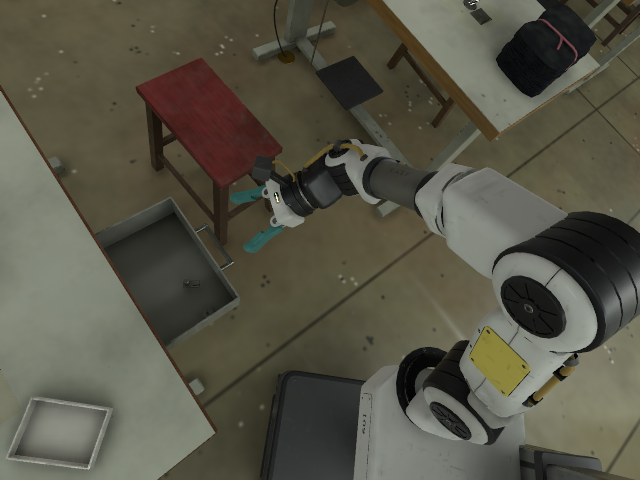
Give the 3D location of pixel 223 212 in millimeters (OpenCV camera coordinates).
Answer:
(-330, -94, 1262)

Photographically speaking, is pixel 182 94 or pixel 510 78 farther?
pixel 182 94

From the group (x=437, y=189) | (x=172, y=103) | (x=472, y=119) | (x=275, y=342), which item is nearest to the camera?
(x=437, y=189)

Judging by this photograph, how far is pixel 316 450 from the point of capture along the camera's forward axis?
108.2 centimetres

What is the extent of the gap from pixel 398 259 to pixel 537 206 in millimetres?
1355

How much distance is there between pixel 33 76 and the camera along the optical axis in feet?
5.070

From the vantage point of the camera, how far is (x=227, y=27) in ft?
6.156

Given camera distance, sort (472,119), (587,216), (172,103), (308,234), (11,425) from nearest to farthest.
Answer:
1. (587,216)
2. (11,425)
3. (472,119)
4. (172,103)
5. (308,234)

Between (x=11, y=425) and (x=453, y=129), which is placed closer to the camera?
(x=11, y=425)

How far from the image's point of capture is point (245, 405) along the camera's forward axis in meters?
1.302

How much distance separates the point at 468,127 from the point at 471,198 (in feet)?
3.642

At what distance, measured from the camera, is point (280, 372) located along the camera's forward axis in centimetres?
136.6

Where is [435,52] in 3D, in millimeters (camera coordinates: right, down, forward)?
(323, -524, 1031)

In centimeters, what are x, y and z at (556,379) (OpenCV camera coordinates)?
(20.7, 12.2, 32.2)

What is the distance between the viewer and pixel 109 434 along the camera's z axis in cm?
56.2

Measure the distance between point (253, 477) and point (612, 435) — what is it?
152.1 cm

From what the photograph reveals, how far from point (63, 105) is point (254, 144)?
0.981 m

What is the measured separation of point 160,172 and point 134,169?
100mm

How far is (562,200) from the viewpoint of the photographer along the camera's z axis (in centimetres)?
199.5

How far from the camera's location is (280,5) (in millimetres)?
2015

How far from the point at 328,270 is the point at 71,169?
3.588 ft

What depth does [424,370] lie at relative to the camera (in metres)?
0.603

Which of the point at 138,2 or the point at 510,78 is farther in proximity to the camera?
the point at 138,2
